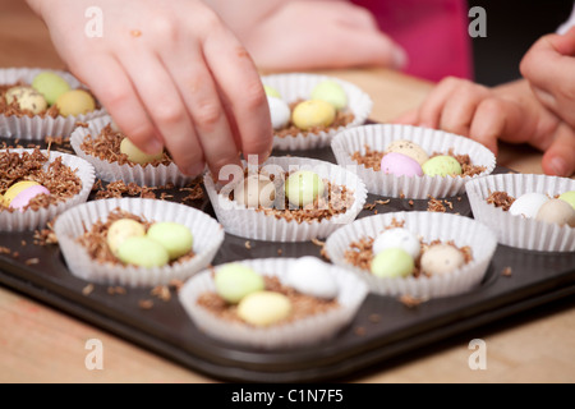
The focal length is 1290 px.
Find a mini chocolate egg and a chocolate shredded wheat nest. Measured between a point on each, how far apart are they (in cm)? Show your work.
Mini chocolate egg: pixel (263, 308), depth ≈ 45.9 cm
Chocolate shredded wheat nest: pixel (271, 285), depth ≈ 48.4 cm
Difference in the image plane ≈ 0.7 cm
Depth difference = 48.4 - 45.9 = 2.5 cm
Distance = sqrt(difference in the image plane^2 + depth difference^2) = sqrt(0.7^2 + 2.5^2) = 2.6 cm
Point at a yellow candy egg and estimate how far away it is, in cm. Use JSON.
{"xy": [313, 114], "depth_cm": 66.7}
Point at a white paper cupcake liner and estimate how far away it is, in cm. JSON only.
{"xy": [279, 331], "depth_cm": 44.8}
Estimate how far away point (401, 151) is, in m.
0.624
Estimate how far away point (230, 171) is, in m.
0.557
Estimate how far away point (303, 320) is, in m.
0.452
